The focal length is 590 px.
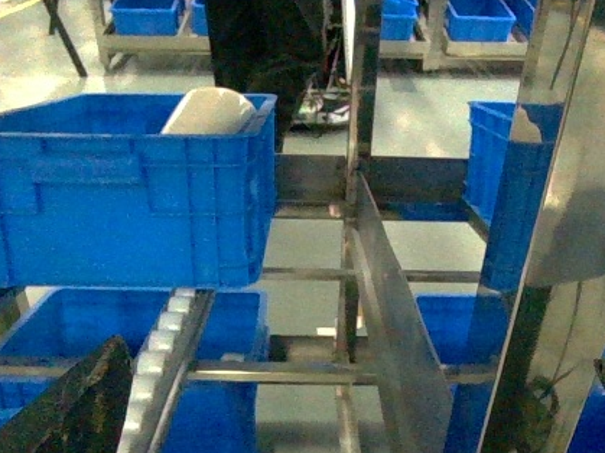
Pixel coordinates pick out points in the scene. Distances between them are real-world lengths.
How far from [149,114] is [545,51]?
846mm

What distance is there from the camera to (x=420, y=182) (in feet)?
3.31

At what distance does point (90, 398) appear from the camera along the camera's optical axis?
84 millimetres

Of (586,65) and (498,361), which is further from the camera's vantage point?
(498,361)

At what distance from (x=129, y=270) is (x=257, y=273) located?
0.13m

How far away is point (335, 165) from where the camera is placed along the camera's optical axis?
1.00 meters

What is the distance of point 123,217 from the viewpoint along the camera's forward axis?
58.7 centimetres

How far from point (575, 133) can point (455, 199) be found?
855mm

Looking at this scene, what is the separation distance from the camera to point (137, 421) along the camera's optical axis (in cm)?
43.2

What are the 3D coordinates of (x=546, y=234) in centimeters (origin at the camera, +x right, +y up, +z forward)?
(7.8, -0.2, 18.2)

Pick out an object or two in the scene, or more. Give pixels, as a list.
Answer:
- divider plate (399,329)

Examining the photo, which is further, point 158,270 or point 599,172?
point 158,270

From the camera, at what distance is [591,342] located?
20.3 centimetres

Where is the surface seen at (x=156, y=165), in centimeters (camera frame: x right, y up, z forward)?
(-14.0, 6.0, 56.8)

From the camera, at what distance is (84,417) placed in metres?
0.08

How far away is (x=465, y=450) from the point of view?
0.825 feet

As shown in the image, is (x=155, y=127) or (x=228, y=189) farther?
(x=155, y=127)

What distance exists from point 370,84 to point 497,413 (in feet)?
2.50
